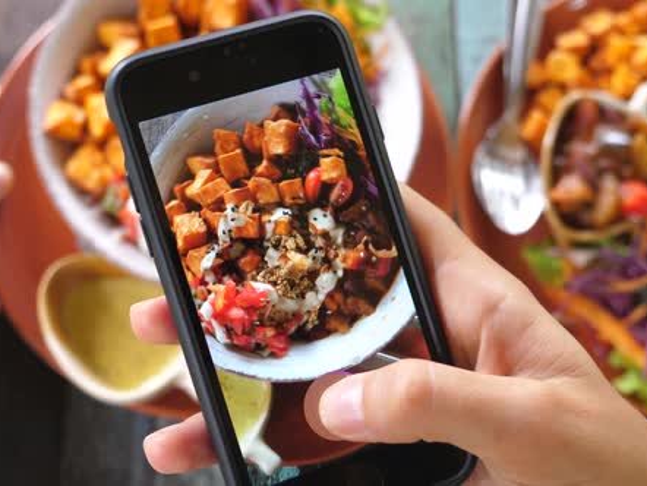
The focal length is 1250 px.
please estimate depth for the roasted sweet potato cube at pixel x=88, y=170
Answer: 50.1 cm
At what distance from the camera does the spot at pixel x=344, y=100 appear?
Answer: 37.6 cm
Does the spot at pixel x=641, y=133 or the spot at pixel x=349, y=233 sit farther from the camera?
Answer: The spot at pixel x=641, y=133
